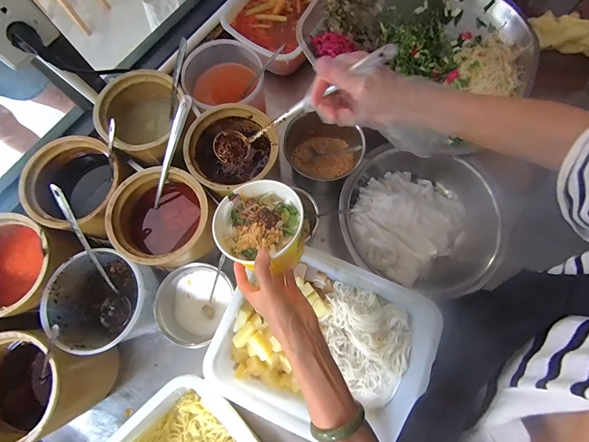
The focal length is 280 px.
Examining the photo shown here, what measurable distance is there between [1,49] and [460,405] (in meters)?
0.668

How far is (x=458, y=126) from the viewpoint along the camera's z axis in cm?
35.3

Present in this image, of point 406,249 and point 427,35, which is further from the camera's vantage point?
point 427,35

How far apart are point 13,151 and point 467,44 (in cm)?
174.6

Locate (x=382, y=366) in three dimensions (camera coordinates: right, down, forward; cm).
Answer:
(15.1, 25.0, 48.9)

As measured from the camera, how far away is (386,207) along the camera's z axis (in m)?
0.569

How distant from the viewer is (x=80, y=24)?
188.2 centimetres

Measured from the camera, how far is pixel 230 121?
0.544 m

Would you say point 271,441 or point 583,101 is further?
point 583,101

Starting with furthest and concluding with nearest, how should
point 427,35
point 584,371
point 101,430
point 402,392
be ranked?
point 427,35 > point 101,430 > point 402,392 > point 584,371

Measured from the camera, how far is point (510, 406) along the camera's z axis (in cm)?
20.0

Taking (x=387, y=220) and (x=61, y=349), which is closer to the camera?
(x=61, y=349)

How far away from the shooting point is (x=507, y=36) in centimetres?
58.5

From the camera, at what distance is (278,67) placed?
679mm

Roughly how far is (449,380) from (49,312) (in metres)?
0.555

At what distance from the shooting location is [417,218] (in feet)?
1.837

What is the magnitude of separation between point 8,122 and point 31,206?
1.212m

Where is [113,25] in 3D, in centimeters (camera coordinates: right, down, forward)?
(-127.4, -137.3, 200.0)

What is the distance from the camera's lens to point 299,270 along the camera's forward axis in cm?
54.3

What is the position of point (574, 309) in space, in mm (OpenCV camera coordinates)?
(196, 62, 200)

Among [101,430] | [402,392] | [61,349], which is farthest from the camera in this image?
[101,430]

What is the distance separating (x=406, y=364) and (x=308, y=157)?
17.88 inches

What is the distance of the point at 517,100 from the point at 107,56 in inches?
103.60
